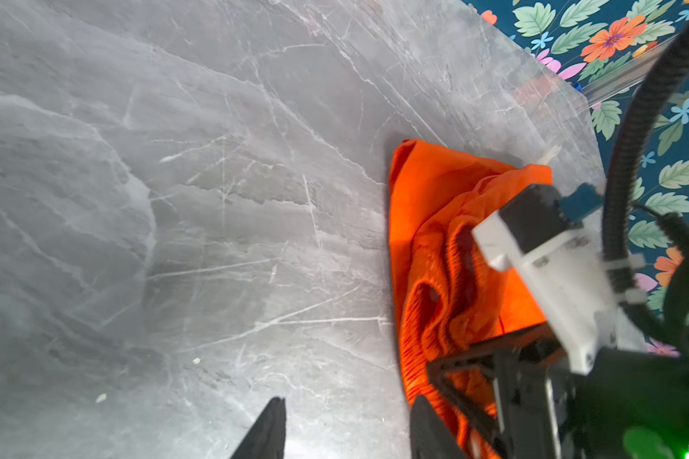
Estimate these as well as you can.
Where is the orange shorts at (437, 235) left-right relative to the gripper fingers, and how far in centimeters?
That's 7.3 cm to the right.
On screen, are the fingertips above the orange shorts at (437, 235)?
No.
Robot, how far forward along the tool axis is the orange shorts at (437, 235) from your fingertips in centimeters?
Roughly 15.0 cm ahead of the tips.
